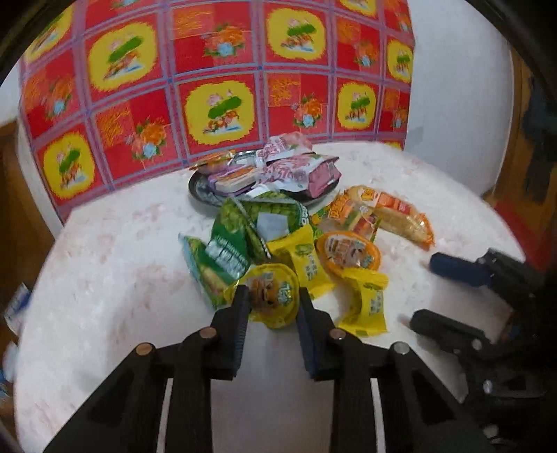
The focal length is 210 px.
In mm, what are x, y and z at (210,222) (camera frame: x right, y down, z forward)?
(-58, -14, 202)

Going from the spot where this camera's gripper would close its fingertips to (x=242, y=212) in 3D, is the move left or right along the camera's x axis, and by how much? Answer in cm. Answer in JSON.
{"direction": "left", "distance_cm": 1.9}

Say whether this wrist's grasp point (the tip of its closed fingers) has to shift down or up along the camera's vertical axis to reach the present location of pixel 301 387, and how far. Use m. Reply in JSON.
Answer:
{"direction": "down", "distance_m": 0.044}

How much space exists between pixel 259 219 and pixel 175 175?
0.228m

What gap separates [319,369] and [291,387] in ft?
0.140

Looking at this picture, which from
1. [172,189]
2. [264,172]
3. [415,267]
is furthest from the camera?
[172,189]

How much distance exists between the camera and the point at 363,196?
0.612 ft

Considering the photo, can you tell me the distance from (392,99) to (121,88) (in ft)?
1.898

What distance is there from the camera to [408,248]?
16.1 cm

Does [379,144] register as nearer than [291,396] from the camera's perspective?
No

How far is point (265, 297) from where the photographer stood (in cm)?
11.5

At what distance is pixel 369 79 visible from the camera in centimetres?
33.7

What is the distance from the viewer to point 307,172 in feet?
0.566

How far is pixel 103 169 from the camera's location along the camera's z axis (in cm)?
27.2

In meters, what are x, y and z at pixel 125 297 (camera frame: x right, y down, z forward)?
(-0.114, 0.047, 0.136)

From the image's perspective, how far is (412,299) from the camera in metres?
0.123

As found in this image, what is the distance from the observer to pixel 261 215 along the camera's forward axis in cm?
14.4

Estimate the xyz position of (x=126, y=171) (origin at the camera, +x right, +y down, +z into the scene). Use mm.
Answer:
(-250, -114, 296)

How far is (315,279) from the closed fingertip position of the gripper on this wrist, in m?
0.030

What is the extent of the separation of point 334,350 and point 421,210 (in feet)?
0.703

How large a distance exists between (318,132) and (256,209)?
13.03 inches

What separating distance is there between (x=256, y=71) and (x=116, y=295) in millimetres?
368

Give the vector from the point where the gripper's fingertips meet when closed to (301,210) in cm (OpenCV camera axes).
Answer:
(2.3, -5.4, 2.1)

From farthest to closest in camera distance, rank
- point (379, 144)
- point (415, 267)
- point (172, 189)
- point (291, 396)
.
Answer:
1. point (379, 144)
2. point (172, 189)
3. point (415, 267)
4. point (291, 396)

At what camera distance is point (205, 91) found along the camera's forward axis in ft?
0.887

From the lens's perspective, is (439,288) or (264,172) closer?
(439,288)
